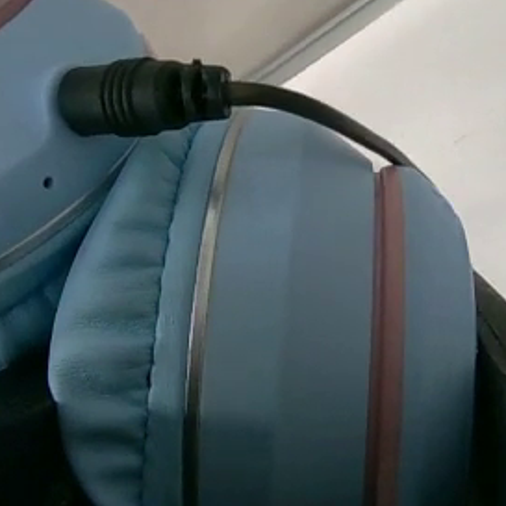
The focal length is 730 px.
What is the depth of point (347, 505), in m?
0.085
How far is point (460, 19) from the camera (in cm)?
71.2
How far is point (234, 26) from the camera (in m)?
0.880
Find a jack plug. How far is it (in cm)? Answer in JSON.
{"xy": [141, 91], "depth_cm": 9.2}
